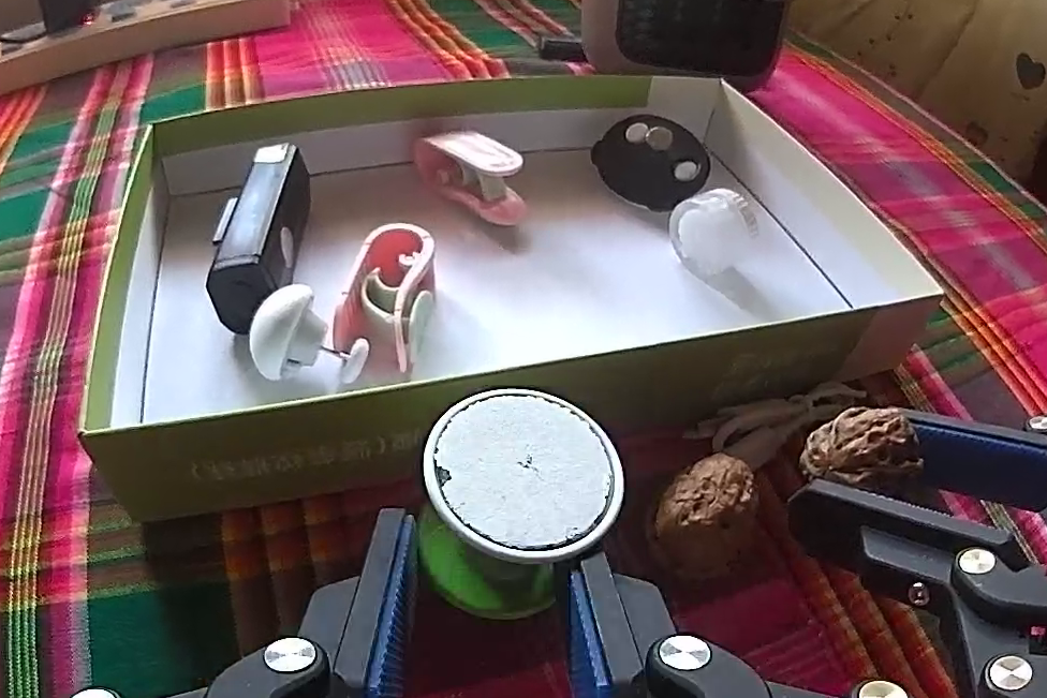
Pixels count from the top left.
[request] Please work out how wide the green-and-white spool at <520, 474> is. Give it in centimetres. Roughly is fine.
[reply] 3
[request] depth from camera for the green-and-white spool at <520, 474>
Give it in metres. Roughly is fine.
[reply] 0.11
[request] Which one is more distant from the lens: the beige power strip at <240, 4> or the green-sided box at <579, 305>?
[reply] beige power strip
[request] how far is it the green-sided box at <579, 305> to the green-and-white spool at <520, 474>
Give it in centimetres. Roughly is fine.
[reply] 11
